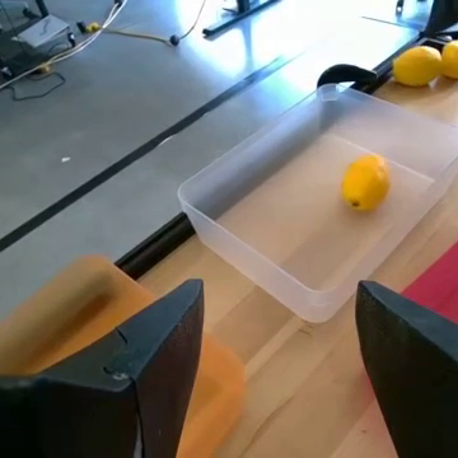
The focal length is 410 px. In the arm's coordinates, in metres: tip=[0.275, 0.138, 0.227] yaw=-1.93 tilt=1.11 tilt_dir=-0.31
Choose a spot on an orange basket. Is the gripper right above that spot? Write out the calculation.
Orange basket: at (101, 312)
Where the gripper would land: below the picture
Offset right in the picture ≈ -0.163 m
Offset up in the picture ≈ 0.153 m
Picture right, in the arm's axes = (cos(yaw), sin(yaw)) = (cos(-1.93), sin(-1.93)) = (-0.352, -0.936)
Picture up, in the arm's axes = (-sin(yaw), cos(yaw)) = (0.936, -0.352)
Move = offset right × picture right + offset up × picture up = -0.163 × (-0.352, -0.936) + 0.153 × (0.936, -0.352) = (0.201, 0.099) m
Target = tip + move = (0.275, 0.138) + (0.201, 0.099) = (0.476, 0.237) m
Length of the move = √(0.201² + 0.099²) = 0.224 m
Lined up (within 0.02 m)? 0.224 ≥ 0.02, so no
